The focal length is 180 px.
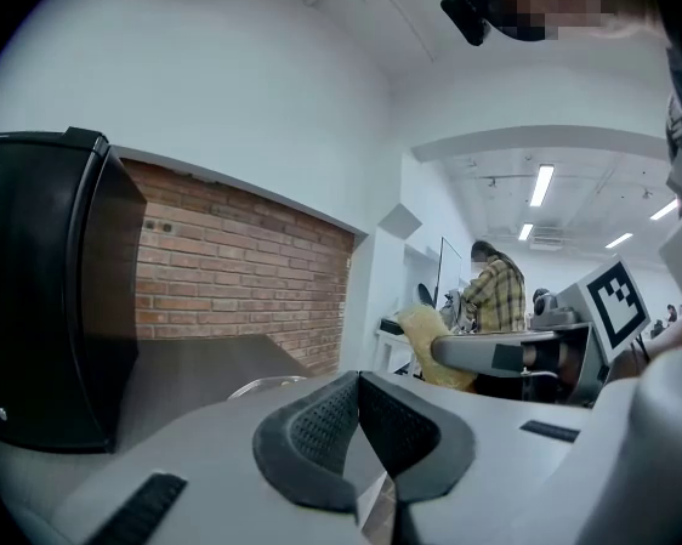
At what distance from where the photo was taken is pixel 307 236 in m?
1.058

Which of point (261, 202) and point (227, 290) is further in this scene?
point (261, 202)

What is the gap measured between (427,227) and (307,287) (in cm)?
163.9

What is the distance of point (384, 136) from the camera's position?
1300 mm

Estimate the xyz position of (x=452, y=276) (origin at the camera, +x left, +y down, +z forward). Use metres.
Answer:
(-1.523, 0.039, 2.248)

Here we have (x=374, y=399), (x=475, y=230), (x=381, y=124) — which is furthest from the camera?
(x=475, y=230)

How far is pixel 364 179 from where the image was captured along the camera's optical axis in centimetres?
116.9

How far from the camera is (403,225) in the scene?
1302mm

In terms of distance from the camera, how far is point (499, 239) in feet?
12.891

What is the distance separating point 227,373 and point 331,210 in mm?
888

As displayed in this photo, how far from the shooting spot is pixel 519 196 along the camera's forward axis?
2.356 meters

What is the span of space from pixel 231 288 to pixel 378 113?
166.1 centimetres

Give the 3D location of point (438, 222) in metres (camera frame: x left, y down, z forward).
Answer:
(-1.335, -0.703, 2.276)

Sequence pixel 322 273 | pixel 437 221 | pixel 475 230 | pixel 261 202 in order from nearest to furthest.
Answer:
pixel 261 202, pixel 322 273, pixel 437 221, pixel 475 230

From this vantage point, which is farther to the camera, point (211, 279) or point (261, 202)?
point (261, 202)

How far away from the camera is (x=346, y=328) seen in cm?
126.3

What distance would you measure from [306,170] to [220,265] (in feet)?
1.985

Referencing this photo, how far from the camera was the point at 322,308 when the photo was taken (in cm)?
116.1

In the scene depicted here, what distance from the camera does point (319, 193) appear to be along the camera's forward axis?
928 millimetres

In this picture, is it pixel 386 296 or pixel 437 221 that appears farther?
pixel 437 221

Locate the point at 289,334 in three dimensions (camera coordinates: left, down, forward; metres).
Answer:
(0.298, 0.351, 0.996)

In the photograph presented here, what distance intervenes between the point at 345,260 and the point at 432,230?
1.458m

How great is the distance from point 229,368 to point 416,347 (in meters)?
0.607
